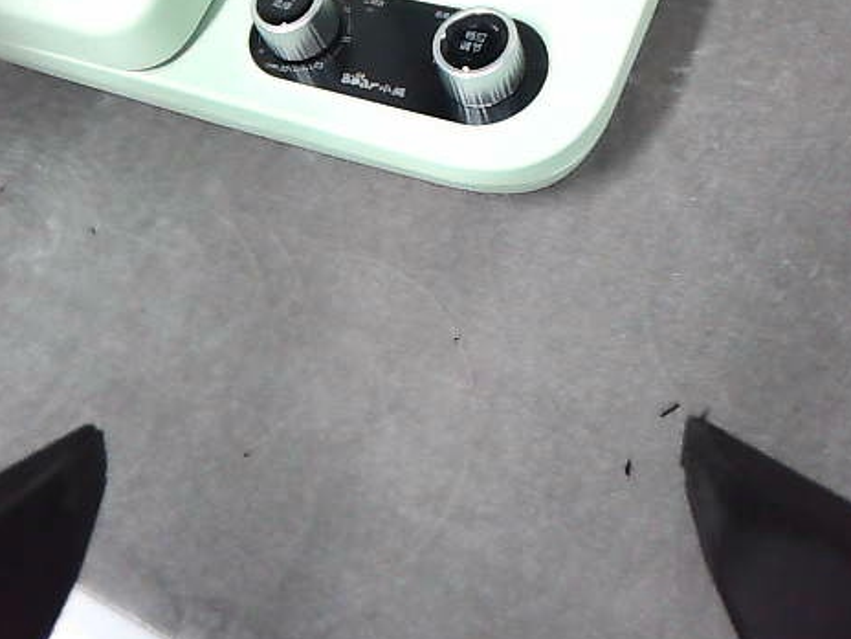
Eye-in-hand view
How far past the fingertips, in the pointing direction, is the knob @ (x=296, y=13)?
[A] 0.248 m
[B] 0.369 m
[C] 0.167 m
A
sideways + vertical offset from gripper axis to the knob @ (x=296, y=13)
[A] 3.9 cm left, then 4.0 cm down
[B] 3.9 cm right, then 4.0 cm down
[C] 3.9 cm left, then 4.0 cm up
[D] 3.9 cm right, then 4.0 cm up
C
